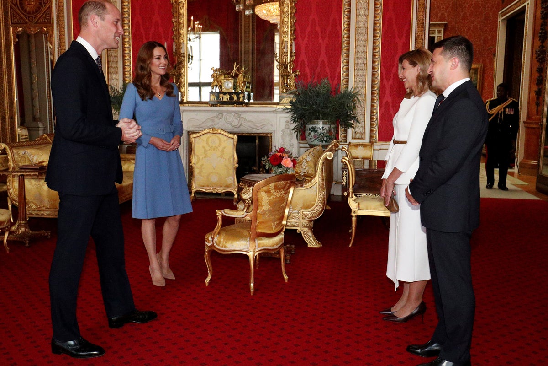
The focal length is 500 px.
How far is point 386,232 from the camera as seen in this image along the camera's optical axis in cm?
602

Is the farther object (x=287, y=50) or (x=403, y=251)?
(x=287, y=50)

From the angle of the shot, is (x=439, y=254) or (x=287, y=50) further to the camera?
(x=287, y=50)

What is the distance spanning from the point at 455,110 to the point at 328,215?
454 cm

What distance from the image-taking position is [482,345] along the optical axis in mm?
3033

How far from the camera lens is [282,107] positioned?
7938 millimetres

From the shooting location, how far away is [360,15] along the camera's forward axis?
7941 millimetres

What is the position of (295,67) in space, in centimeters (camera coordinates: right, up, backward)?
(35, 188, -820)

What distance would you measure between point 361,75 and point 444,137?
5842 millimetres

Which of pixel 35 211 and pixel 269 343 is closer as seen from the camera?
pixel 269 343

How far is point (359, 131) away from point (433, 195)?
5.74 metres

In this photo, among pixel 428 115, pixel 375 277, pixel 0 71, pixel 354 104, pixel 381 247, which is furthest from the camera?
pixel 0 71

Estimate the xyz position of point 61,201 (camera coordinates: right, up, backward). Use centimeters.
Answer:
(-117, -10, -277)

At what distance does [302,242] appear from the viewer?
5.55m

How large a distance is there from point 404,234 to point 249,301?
50.5 inches

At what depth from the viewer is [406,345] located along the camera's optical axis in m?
3.02

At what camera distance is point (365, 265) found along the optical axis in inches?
183

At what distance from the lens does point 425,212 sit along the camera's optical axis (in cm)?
256

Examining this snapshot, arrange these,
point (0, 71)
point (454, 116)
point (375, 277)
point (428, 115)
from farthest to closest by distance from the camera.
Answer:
1. point (0, 71)
2. point (375, 277)
3. point (428, 115)
4. point (454, 116)

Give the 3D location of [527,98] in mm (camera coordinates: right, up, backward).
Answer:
(5860, 1960, -11594)

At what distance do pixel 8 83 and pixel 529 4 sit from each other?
1118 centimetres

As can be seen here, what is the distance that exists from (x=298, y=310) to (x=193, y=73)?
19.5 feet

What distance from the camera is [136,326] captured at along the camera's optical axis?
3.26 meters
